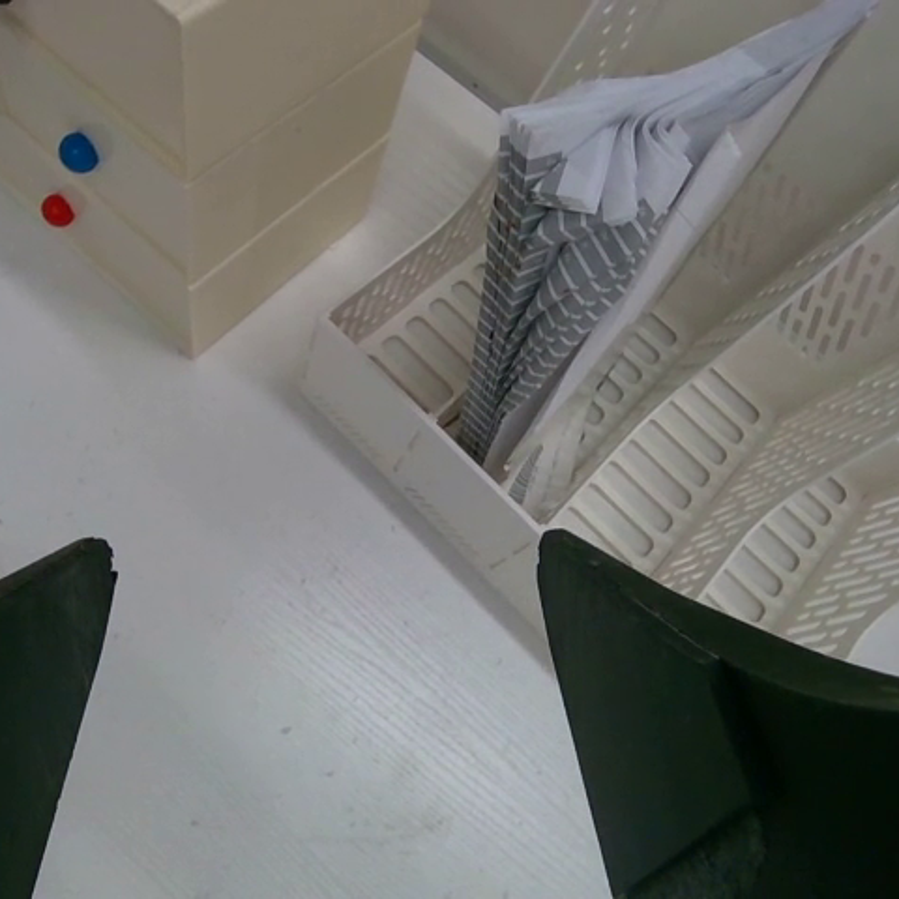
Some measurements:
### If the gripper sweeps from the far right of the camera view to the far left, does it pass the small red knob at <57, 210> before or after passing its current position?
After

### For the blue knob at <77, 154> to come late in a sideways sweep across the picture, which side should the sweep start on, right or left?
Right

